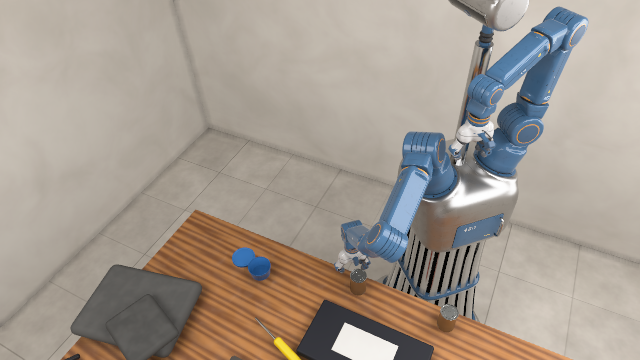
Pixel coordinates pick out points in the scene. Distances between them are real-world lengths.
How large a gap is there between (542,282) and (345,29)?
5.944ft

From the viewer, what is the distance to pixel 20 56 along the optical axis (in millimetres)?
2197

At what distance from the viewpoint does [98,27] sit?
2.532m

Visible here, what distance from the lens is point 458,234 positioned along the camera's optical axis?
157.3 centimetres

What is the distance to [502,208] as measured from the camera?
61.14 inches

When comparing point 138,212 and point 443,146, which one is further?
point 138,212

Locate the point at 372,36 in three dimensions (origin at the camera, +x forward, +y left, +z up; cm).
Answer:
(246.1, -28.5, 77.9)

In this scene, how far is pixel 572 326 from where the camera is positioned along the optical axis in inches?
94.24

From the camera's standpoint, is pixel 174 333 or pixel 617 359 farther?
pixel 617 359

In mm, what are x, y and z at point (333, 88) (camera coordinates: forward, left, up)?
(2830, -84, 571)

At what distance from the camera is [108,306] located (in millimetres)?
1671

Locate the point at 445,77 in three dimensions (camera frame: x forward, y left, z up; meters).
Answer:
(2.422, -0.670, 0.547)

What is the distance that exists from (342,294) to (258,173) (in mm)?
1745

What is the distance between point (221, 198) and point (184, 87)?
2.873 ft

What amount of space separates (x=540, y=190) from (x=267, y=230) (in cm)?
166.7

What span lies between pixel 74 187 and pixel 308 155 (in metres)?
1.548

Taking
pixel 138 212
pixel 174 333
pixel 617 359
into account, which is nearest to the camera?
pixel 174 333

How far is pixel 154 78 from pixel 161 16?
1.308 ft

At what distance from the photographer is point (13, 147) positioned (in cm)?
230.0

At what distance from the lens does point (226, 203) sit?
312.0cm

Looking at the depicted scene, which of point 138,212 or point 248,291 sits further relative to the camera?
point 138,212

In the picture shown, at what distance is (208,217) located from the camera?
2.024 metres

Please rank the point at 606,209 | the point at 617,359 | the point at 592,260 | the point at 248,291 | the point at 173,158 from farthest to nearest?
1. the point at 173,158
2. the point at 592,260
3. the point at 606,209
4. the point at 617,359
5. the point at 248,291
